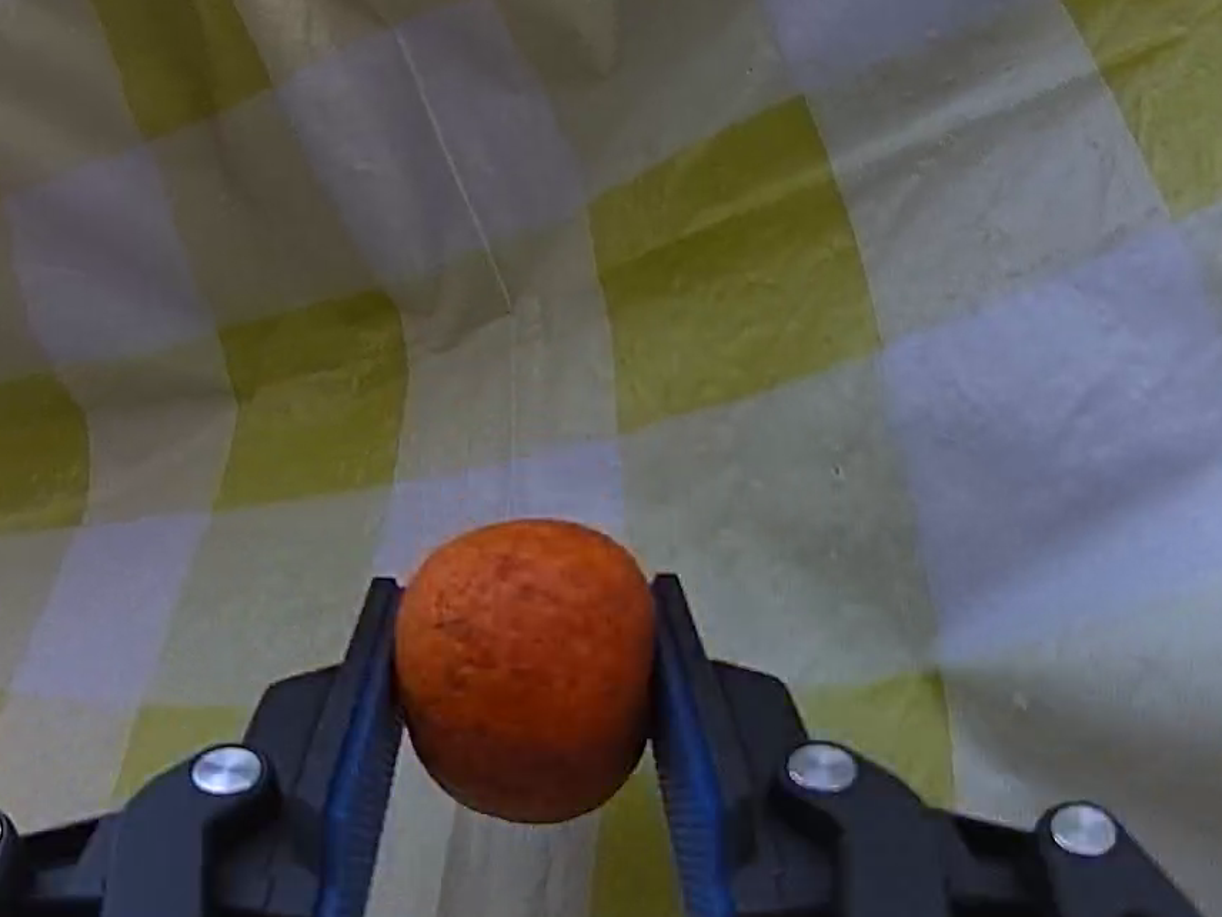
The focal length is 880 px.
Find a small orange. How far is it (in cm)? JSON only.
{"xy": [528, 619], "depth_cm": 9.8}
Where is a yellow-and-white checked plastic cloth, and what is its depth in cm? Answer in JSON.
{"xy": [980, 96], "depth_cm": 14.1}
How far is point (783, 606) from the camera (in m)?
0.143
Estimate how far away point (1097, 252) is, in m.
0.119
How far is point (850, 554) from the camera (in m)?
0.140
